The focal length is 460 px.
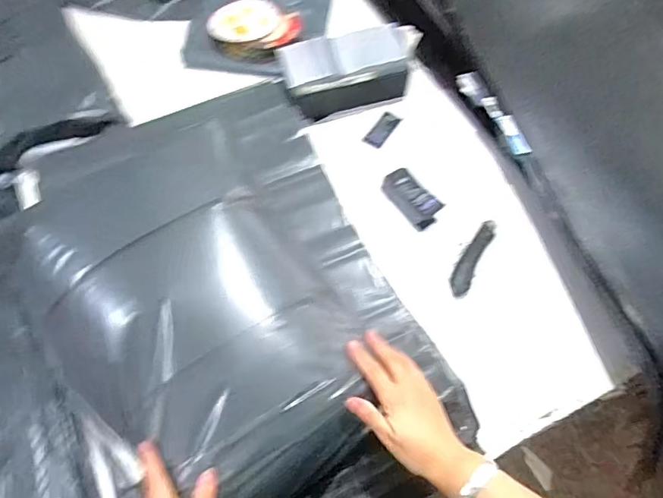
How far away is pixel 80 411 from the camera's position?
541mm

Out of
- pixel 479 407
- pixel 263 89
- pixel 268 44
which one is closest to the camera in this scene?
pixel 479 407

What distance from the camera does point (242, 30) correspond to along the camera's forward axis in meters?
0.85

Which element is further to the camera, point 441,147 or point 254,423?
point 441,147

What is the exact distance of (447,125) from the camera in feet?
2.65

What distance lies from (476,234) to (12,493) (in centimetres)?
69.3

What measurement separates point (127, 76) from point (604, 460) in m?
1.51

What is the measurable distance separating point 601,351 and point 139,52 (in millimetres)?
922

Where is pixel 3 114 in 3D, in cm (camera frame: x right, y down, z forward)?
(-51.8, -21.3, 71.9)

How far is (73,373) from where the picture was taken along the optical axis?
1.743 feet

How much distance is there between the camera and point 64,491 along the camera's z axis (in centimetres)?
53.5

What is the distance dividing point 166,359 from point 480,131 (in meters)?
0.62

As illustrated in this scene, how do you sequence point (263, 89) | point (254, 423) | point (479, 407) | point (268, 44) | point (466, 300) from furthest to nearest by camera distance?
point (268, 44), point (263, 89), point (466, 300), point (479, 407), point (254, 423)

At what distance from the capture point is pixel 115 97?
0.78 meters

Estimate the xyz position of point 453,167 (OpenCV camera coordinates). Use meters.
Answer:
(0.205, -0.137, 0.766)

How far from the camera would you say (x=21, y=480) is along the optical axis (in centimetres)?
53.6

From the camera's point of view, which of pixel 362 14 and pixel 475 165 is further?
pixel 362 14

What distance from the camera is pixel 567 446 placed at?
4.302 ft

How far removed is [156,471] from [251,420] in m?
0.10

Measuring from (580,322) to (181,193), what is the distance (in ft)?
1.95

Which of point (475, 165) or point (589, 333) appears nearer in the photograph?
point (589, 333)

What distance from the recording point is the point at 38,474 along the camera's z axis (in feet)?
1.77

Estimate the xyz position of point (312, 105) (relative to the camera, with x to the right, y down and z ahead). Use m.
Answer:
(-0.033, -0.245, 0.777)
